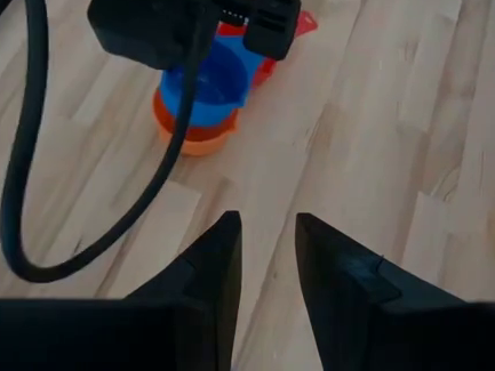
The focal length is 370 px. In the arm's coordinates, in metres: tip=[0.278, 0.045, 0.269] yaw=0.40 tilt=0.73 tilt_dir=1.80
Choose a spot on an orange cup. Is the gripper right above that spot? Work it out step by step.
Orange cup: pixel (207, 138)
Where the gripper would land: (211, 289)
Offset right in the picture ≈ -0.011 m
Offset up in the picture ≈ 0.138 m
Picture right, in the arm's axes = (cos(yaw), sin(yaw)) = (cos(0.40), sin(0.40)) = (0.921, 0.389)
Picture up, in the arm's axes = (-sin(yaw), cos(yaw)) = (-0.389, 0.921)
Move = offset right × picture right + offset up × picture up = -0.011 × (0.921, 0.389) + 0.138 × (-0.389, 0.921) = (-0.064, 0.123) m
New position = tip + move = (0.278, 0.045) + (-0.064, 0.123) = (0.214, 0.168) m
Length of the move = √((-0.064)² + 0.123²) = 0.139 m
Lined up (within 0.02 m)? 0.139 ≥ 0.02, so no
